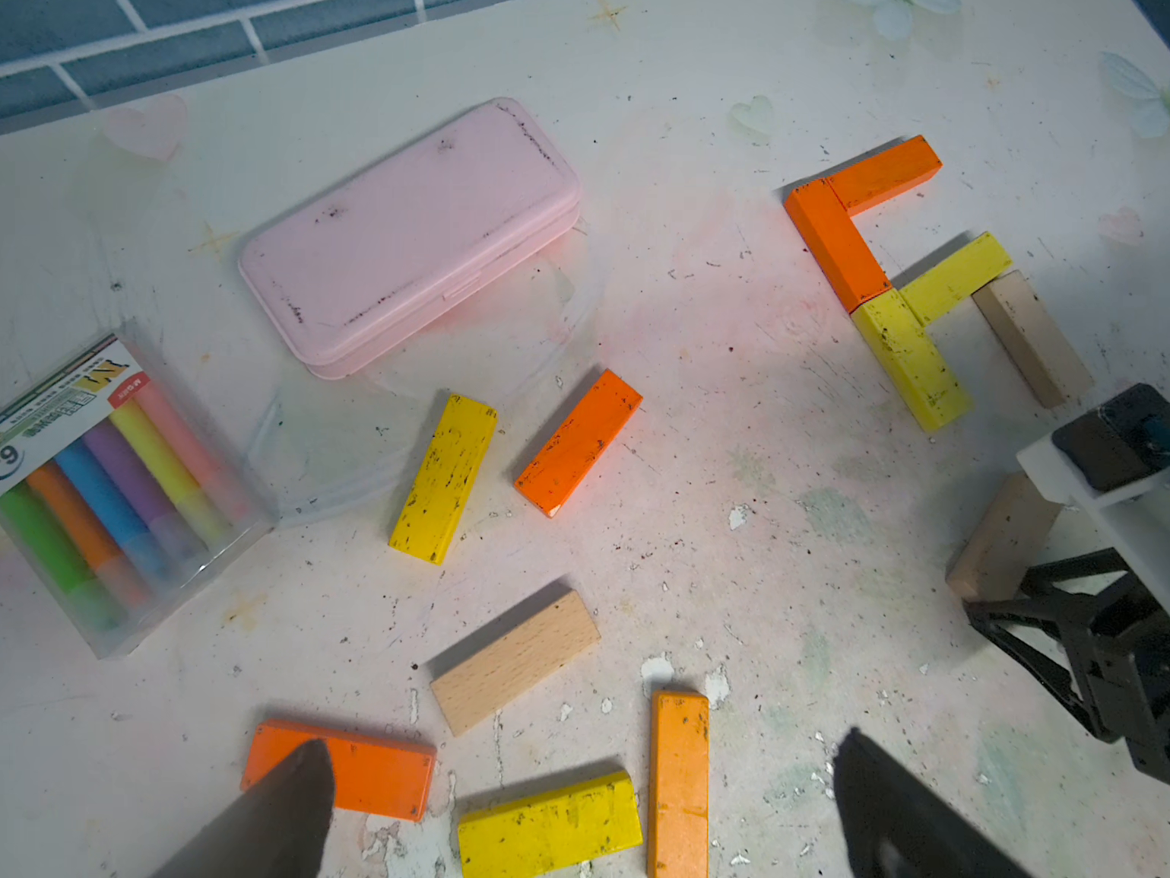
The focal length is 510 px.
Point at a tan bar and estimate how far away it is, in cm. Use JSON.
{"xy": [1030, 338], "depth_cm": 34.5}
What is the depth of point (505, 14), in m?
0.384
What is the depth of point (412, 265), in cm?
29.8
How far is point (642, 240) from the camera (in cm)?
34.9
